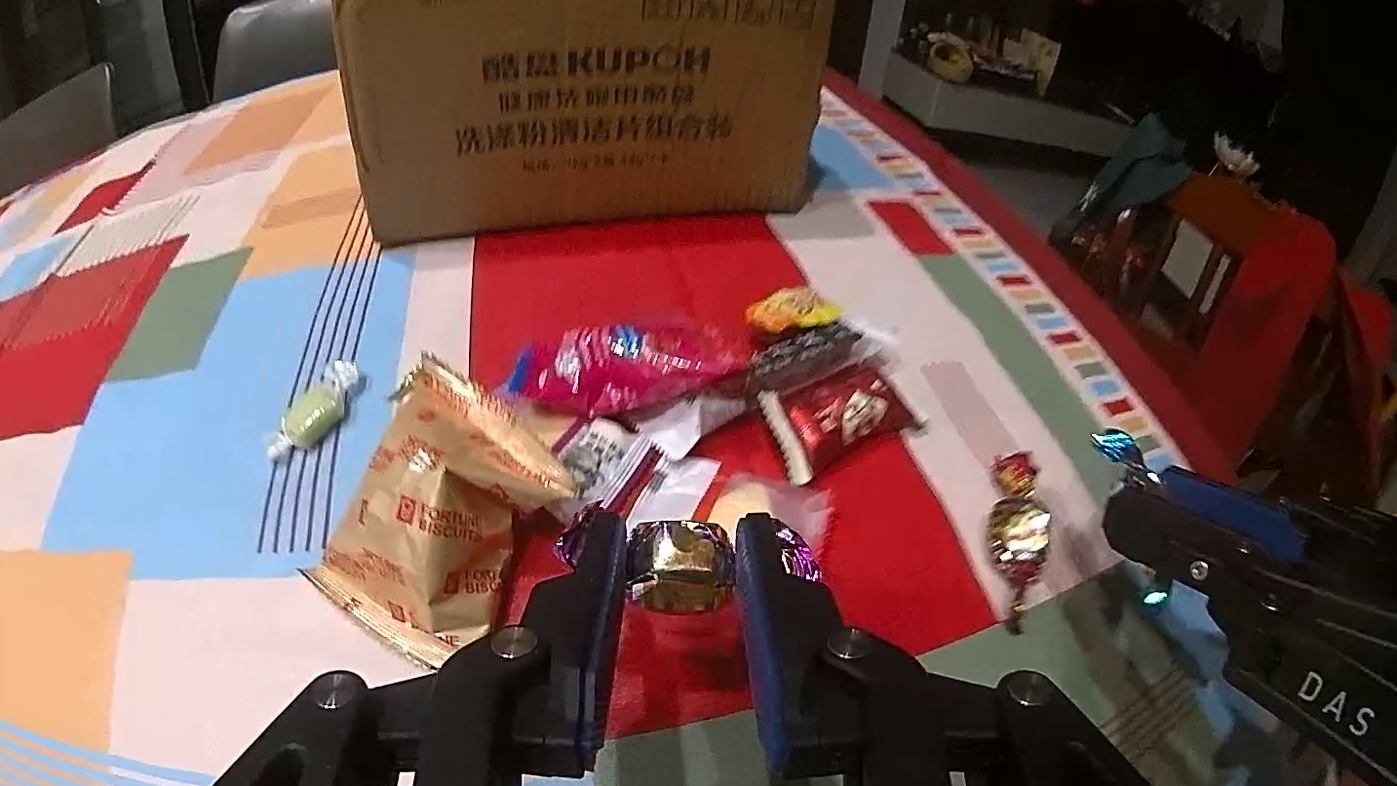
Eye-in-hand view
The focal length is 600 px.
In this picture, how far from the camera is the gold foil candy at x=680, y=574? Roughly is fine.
Estimated at 4 inches.
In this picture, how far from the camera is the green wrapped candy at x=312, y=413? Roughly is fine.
Estimated at 8 inches.
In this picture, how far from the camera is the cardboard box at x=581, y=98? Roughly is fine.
Estimated at 10 inches.
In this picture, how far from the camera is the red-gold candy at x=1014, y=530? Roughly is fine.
Estimated at 7 inches.
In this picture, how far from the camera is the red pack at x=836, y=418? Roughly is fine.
Estimated at 8 inches.
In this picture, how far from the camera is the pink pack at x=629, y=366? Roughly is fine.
Estimated at 8 inches.
